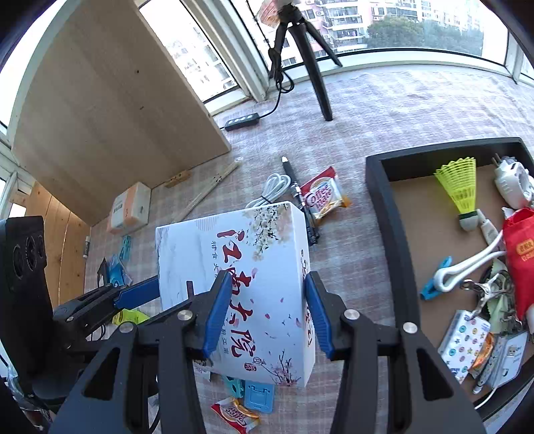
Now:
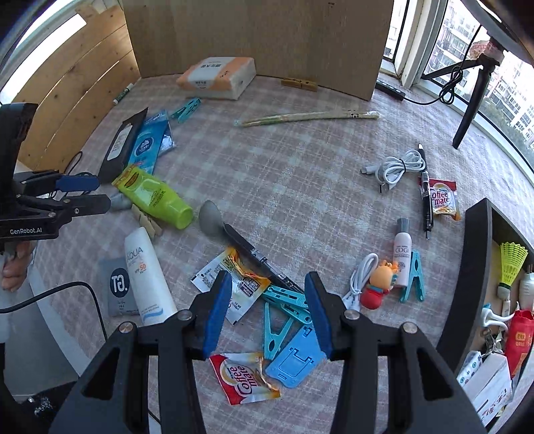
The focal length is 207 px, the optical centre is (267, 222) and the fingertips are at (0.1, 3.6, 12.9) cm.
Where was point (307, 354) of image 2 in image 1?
[261, 386]
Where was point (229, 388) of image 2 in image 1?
[234, 424]
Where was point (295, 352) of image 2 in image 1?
[253, 387]
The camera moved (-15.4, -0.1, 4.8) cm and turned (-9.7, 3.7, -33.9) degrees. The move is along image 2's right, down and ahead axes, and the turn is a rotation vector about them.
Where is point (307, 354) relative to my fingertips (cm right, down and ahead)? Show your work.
Same point in image 1: (261, 386)
Lens distortion: too large to triangulate
Depth ≈ 16.1 cm
Right of the camera ≈ 3.7 cm
Down from the camera ≈ 12.2 cm
From the fingertips = (right, down, depth) − fingertips = (3.7, 12.2, 16.1) − (0.1, 3.6, 12.9) = (3.6, 8.6, 3.2) cm
Between the fingers? no
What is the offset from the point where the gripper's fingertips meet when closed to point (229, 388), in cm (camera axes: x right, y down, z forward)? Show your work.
Same point in image 1: (234, 424)
Lens distortion: too large to triangulate
Depth ≈ 15.7 cm
Right of the camera ≈ -3.9 cm
Down from the camera ≈ 16.9 cm
From the fingertips = (right, down, depth) − fingertips = (-3.9, 16.9, 15.7) − (0.1, 3.6, 12.9) = (-4.0, 13.3, 2.8) cm
Between the fingers? no
